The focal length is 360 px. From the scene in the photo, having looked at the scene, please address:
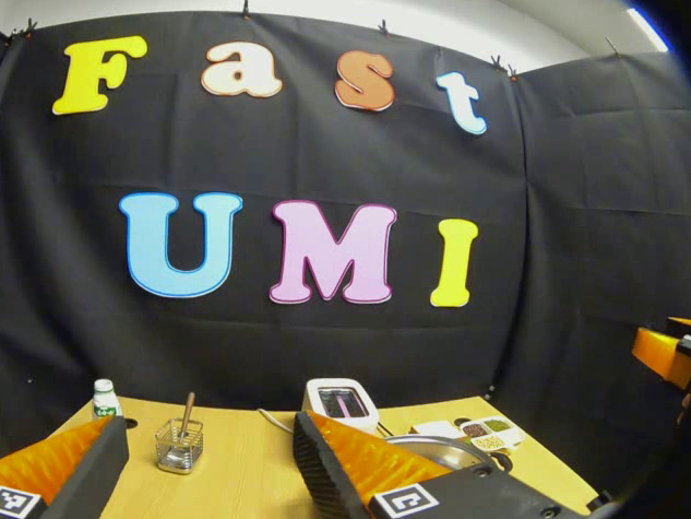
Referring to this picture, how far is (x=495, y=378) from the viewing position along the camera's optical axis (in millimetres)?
1243

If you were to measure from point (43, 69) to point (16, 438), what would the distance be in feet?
4.886

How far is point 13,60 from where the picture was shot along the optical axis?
0.628 m

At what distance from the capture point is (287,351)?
976mm

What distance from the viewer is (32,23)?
660 mm

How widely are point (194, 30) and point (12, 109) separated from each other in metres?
0.713

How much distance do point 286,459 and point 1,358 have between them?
88.6 cm

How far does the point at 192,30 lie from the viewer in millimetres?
881

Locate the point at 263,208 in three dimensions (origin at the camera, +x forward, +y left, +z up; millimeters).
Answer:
(941, 223, 162)

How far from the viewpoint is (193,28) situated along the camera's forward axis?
882 mm

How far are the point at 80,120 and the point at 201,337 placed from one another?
2.825 feet

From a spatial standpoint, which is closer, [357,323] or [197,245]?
[197,245]

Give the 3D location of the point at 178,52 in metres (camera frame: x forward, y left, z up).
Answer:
(0.864, 0.468, 0.783)

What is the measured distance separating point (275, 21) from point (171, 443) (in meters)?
1.436

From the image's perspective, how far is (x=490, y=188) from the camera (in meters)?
1.172

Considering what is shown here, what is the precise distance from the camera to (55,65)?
0.717m

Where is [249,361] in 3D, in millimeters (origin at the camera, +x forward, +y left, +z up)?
(942, 261, -335)

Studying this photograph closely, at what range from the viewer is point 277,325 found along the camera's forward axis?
3.159ft

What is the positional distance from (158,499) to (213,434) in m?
0.278

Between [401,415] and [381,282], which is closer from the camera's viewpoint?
[401,415]
